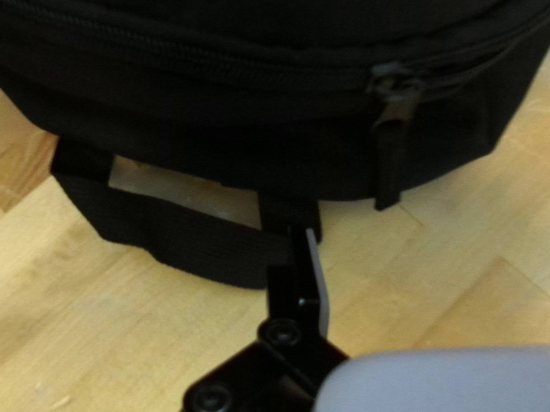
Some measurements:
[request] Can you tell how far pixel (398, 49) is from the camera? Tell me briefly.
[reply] The depth is 0.135m.
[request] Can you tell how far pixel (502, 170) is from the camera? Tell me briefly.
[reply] The depth is 0.214m.
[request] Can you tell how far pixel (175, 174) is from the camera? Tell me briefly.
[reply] The depth is 0.222m.
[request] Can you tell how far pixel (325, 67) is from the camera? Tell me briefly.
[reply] The depth is 0.135m.
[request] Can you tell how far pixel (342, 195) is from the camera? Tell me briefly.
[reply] The depth is 0.186m.
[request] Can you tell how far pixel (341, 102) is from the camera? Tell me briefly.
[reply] The depth is 0.147m.
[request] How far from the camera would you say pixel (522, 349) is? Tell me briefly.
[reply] Somewhere near 0.083m.
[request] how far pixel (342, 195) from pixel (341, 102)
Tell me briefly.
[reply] Estimated: 0.048m.
